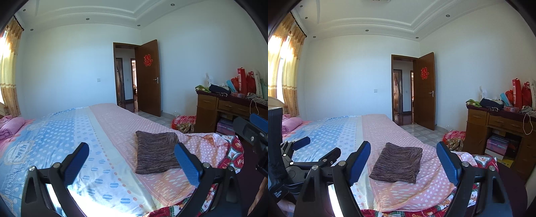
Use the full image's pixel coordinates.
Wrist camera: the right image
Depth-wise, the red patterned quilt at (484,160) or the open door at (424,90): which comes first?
Going with the red patterned quilt.
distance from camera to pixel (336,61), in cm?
Pixel (336,61) sits about 186.9 cm away.
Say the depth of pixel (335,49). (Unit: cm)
The camera is 177.7 cm from pixel (335,49).
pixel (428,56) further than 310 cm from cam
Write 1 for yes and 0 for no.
0
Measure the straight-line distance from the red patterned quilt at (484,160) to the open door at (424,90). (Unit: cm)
About 234.6 cm apart.
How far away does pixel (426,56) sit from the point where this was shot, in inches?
Approximately 91.0 in.
